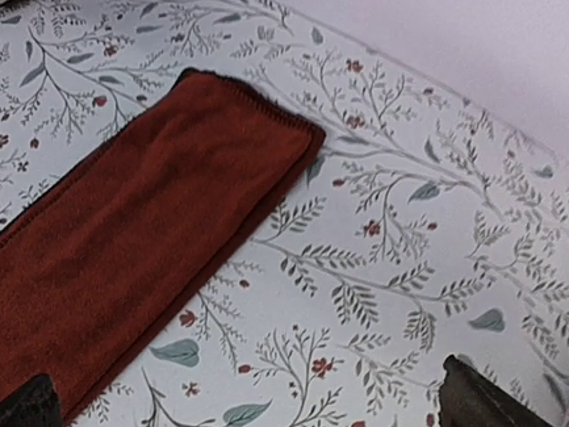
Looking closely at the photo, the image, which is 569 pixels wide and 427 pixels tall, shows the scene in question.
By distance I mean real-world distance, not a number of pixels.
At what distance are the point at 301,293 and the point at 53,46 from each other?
379 millimetres

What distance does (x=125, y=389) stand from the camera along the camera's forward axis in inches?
10.66

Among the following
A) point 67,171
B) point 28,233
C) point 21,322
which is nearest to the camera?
point 21,322

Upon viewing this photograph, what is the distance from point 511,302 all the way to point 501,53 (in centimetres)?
21.8

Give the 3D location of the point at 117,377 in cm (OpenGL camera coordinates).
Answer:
(-11.0, -11.3, -27.4)

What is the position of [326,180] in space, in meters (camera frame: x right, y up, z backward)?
(0.034, 0.026, -0.362)

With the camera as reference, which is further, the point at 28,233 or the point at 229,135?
the point at 229,135

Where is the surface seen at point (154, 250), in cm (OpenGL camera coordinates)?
(-9.2, -2.7, -30.8)

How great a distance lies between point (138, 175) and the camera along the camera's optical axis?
33.4 centimetres

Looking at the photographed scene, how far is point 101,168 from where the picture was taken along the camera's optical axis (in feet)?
1.105

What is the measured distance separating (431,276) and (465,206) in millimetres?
74

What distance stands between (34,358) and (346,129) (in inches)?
12.22

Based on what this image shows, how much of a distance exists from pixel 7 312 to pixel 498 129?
457 mm

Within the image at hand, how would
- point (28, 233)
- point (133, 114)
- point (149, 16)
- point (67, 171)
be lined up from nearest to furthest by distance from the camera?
point (28, 233)
point (67, 171)
point (133, 114)
point (149, 16)

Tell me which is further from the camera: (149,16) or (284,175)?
(149,16)

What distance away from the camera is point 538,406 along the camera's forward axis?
0.909 feet

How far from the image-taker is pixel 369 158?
1.232 feet

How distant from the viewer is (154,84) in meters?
0.404

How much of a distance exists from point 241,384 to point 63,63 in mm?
364

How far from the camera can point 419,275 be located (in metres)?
0.325

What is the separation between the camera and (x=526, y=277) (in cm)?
32.8

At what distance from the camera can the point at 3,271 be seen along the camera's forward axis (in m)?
0.289
